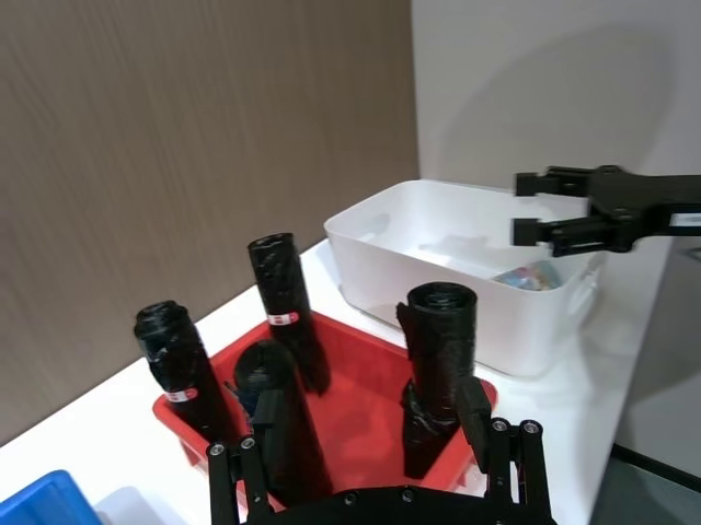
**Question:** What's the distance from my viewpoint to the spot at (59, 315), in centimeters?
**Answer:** Approx. 46.3 cm

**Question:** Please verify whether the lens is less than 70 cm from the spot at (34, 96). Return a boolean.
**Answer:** True

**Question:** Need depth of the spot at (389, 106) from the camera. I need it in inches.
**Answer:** Approx. 33.3 in

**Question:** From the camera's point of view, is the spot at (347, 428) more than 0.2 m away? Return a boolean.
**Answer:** True

